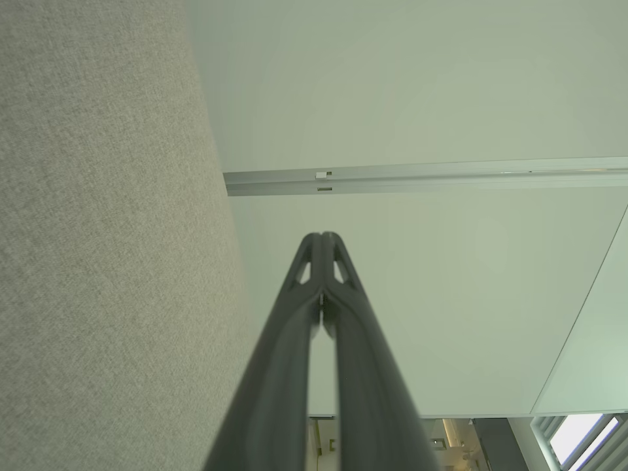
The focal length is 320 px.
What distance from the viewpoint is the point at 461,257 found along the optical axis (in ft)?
2.656

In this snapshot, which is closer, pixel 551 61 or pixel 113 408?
pixel 113 408

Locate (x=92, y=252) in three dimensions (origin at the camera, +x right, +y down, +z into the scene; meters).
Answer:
(-0.130, 0.010, 0.185)

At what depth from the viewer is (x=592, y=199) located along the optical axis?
0.711 m

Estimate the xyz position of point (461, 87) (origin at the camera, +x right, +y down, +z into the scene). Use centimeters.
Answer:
(29.2, -29.3, 61.1)

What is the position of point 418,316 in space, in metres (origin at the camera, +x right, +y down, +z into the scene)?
(0.302, 0.230, 0.923)

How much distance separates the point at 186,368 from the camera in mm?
296

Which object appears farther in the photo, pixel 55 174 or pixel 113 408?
pixel 113 408

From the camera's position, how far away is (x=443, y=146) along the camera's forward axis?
67.7 cm

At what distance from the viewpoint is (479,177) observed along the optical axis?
0.687m

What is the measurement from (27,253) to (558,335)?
1196 mm

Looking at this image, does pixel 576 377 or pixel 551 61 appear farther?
pixel 576 377

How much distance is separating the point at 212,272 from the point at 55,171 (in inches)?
8.48

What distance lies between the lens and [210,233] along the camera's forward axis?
357 mm

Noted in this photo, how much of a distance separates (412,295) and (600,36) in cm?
67.9

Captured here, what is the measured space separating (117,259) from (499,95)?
70.9 centimetres

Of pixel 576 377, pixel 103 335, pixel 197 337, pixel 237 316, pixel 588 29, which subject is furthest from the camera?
pixel 576 377

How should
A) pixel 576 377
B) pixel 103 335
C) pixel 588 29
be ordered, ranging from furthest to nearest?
pixel 576 377
pixel 588 29
pixel 103 335

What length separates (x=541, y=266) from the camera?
2.652ft

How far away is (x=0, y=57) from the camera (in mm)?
129

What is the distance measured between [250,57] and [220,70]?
2.71 inches

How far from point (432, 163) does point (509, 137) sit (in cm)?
16.2

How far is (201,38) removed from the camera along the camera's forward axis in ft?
1.933
